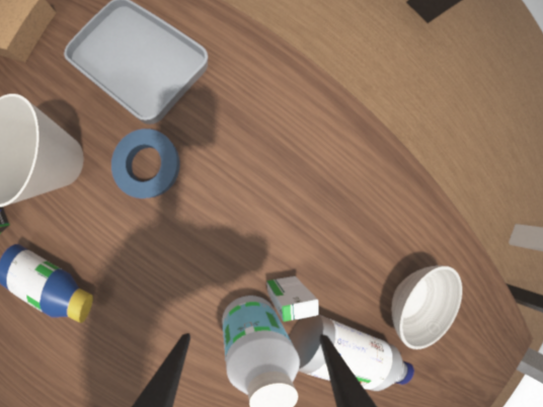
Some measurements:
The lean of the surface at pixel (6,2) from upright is 90 deg.
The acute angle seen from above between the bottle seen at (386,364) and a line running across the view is 31 deg.
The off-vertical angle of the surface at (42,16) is 0 deg.
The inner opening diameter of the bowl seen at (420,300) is 4 inches.
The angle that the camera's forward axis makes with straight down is 12 deg.
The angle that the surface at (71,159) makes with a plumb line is 9 deg.
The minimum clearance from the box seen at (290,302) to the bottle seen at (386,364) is 1 inch.
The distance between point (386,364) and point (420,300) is 4 inches.
